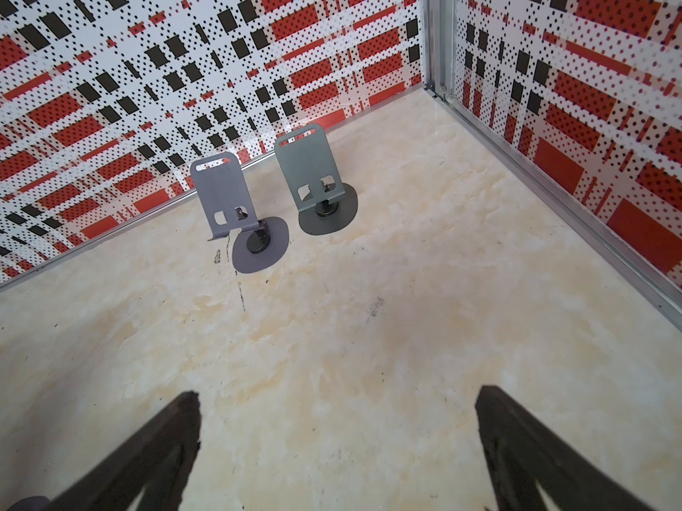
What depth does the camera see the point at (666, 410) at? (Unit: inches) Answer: 7.6 in
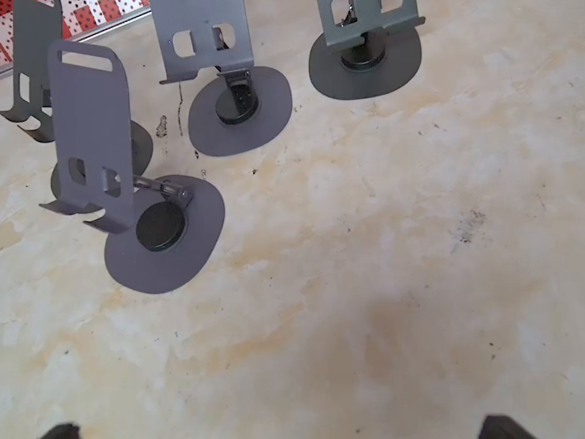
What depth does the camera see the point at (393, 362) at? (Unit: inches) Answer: 8.0 in
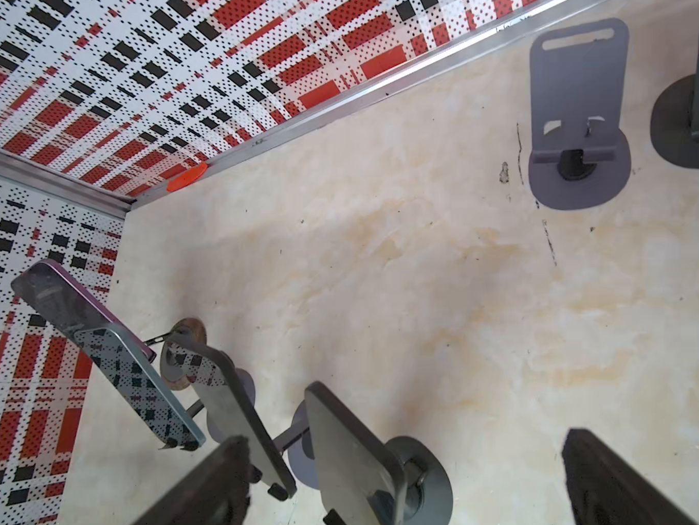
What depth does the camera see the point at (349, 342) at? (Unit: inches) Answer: 15.0 in
